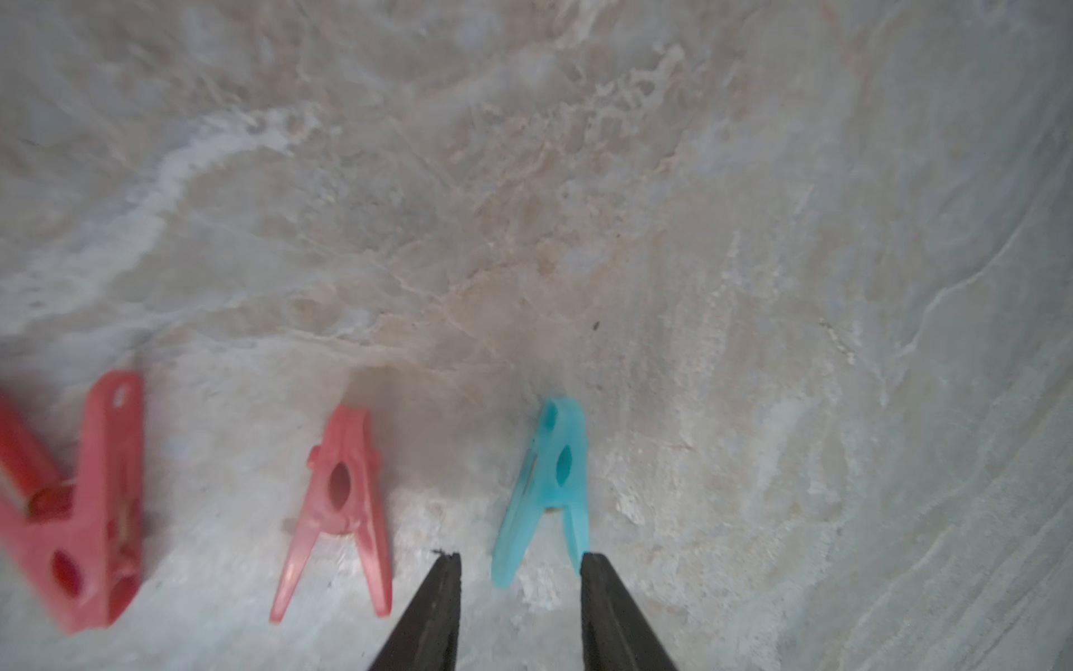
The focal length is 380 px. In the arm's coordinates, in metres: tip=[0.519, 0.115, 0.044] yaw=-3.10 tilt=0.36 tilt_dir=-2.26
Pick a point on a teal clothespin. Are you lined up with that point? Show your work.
Teal clothespin: at (548, 477)
Spot straight below the gripper: (513, 531)
Gap right in the picture ~ 0.010 m
Gap up in the picture ~ 0.017 m
Picture right, in the arm's axes = (cos(yaw), sin(yaw)) = (cos(-3.10), sin(-3.10)) = (-0.999, -0.042)
Picture up, in the arm's axes = (-sin(yaw), cos(yaw)) = (0.042, -0.999)
Move = gap right * picture right + gap up * picture up = 0.010 * (-0.999, -0.042) + 0.017 * (0.042, -0.999) = (-0.009, -0.017) m
Goal = tip + move = (0.519, 0.115) + (-0.009, -0.017) = (0.510, 0.098) m
Distance to move = sqrt((-0.009)**2 + (-0.017)**2) = 0.019 m
Lined up (within 0.02 m)? 0.019 < 0.02, so yes
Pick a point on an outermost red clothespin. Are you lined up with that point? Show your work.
Outermost red clothespin: at (87, 511)
Spot straight below the gripper: (513, 531)
Gap right in the picture ~ -0.094 m
Gap up in the picture ~ 0.020 m
Picture right, in the arm's axes = (cos(yaw), sin(yaw)) = (cos(-3.10), sin(-3.10)) = (-0.999, -0.042)
Picture up, in the arm's axes = (-sin(yaw), cos(yaw)) = (0.042, -0.999)
Move = gap right * picture right + gap up * picture up = -0.094 * (-0.999, -0.042) + 0.020 * (0.042, -0.999) = (0.095, -0.016) m
Goal = tip + move = (0.519, 0.115) + (0.095, -0.016) = (0.614, 0.099) m
Distance to move = sqrt(0.095**2 + (-0.016)**2) = 0.096 m
Lined up (within 0.02 m)? 0.096 >= 0.02, so no
